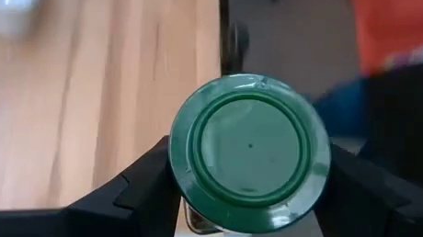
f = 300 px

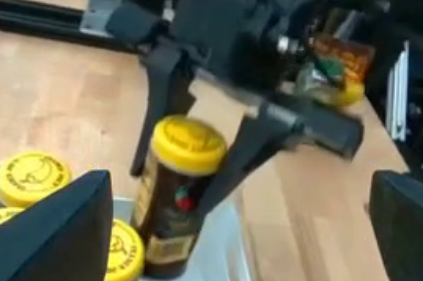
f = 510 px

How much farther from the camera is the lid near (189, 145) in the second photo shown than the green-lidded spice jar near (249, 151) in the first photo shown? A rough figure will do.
23 centimetres
